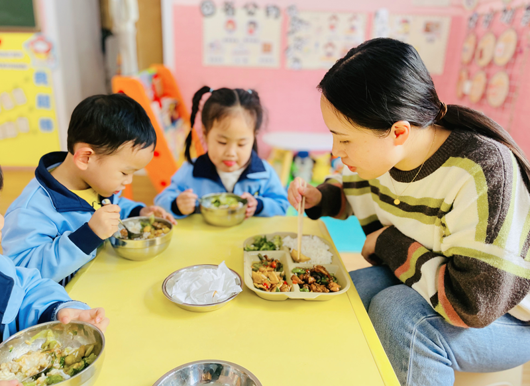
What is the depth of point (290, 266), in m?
1.03
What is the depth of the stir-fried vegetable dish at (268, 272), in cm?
97.4
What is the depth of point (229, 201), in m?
1.45
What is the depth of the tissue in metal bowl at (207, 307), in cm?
91.6
